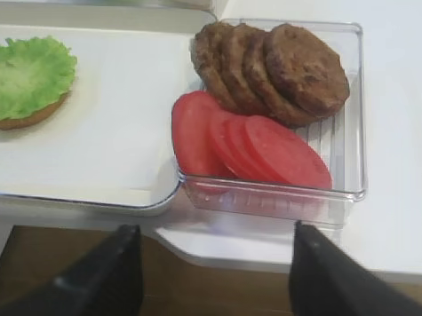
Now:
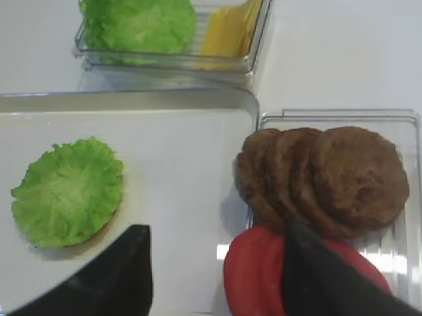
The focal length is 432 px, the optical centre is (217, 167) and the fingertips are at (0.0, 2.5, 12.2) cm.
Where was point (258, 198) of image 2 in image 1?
[212, 70]
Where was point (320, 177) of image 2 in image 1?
[272, 53]
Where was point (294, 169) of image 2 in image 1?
[248, 51]
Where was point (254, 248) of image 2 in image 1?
[203, 107]
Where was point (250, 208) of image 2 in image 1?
[202, 81]
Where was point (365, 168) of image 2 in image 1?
[312, 62]
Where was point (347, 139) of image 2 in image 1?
[298, 34]
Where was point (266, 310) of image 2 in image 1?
[213, 161]
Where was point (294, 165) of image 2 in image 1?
[248, 49]
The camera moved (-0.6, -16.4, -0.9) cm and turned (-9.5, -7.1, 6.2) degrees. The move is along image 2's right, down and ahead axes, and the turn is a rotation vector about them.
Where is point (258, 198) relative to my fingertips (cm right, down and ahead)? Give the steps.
In image 1: (212, 70)
Lens distortion: small
Corrected for the turn = (212, 70) rotated by (9.5, 7.1, -6.2) degrees = (252, -11)
Shift in y = -11 - 198 = -209 px
Pixels from centre = -11 - 167 = -178 px
Depth = (focal length * move down - pixels from centre * move ahead) / shift = (432 * (-16.4) - (-178) * (-0.9)) / (-209) = (-7084.8 - 160.2) / (-209) = -7245 / (-209) = 34.7 cm
Right of the camera = (x - centre x) * depth / focal length = (258 - 217) * 34.7 / 432 = 3.3 cm
Down from the camera = (y - centre y) * depth / focal length = (198 - 167) * 34.7 / 432 = 2.5 cm
From the fingertips = (right, down, depth) - fingertips = (3.3, 2.5, 34.7) - (0.0, 2.5, 12.2) = (3.3, 0.0, 22.5) cm
Between the fingers? no
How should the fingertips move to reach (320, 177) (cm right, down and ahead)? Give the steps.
In image 1: (272, 53)
Lens distortion: small
Corrected for the turn = (272, 53) rotated by (9.5, 7.1, -6.2) degrees = (315, -41)
Shift in y = -41 - 177 = -218 px
Pixels from centre = -41 - 167 = -208 px
Depth = (focal length * move down - pixels from centre * move ahead) / shift = (432 * (-16.4) - (-208) * (-0.9)) / (-218) = (-7084.8 - 187.2) / (-218) = -7272 / (-218) = 33.4 cm
Right of the camera = (x - centre x) * depth / focal length = (320 - 217) * 33.4 / 432 = 8.0 cm
Down from the camera = (y - centre y) * depth / focal length = (177 - 167) * 33.4 / 432 = 0.8 cm
From the fingertips = (right, down, depth) - fingertips = (8.0, 0.8, 33.4) - (0.0, 2.5, 12.2) = (8.0, -1.7, 21.2) cm
Between the fingers? no
